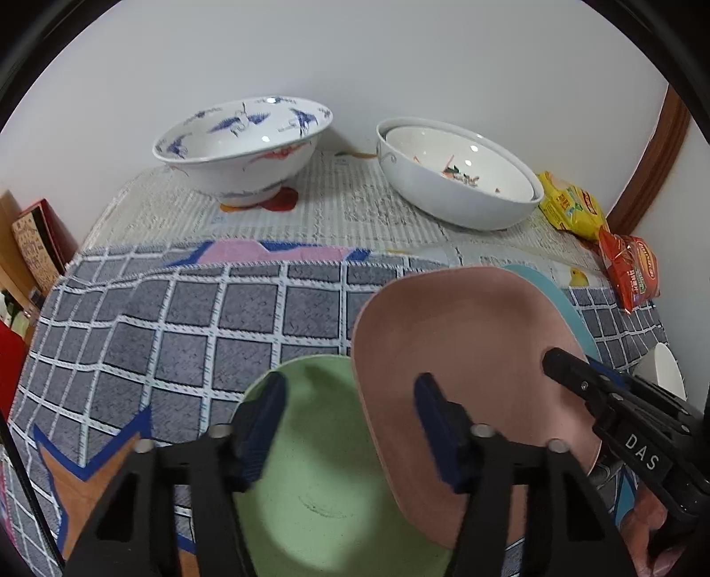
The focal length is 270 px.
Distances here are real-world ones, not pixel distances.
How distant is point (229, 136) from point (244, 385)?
0.955ft

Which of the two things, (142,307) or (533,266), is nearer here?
(142,307)

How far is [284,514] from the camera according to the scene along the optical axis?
11.3 centimetres

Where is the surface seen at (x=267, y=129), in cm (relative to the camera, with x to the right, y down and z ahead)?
(-10.2, -21.9, 27.0)

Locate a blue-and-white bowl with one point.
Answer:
(239,151)

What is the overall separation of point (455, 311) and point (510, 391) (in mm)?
60

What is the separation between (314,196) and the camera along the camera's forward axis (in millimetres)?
265

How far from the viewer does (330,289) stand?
0.19 meters

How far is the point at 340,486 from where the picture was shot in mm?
125

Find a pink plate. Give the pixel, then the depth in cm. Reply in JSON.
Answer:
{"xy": [466, 350], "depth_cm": 14.7}

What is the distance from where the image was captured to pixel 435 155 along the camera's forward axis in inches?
12.12

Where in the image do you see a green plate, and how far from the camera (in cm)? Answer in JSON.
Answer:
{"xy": [319, 488], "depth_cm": 12.4}

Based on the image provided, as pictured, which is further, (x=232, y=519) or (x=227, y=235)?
(x=227, y=235)

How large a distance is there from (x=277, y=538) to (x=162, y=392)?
111mm

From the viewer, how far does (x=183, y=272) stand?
0.18 meters

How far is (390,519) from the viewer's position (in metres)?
0.12

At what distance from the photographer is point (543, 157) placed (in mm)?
329

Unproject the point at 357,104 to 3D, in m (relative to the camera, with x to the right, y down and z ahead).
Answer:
(0.009, -0.263, 0.280)

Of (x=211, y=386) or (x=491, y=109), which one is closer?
(x=211, y=386)

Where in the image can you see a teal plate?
(554, 297)

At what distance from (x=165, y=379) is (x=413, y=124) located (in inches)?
14.72
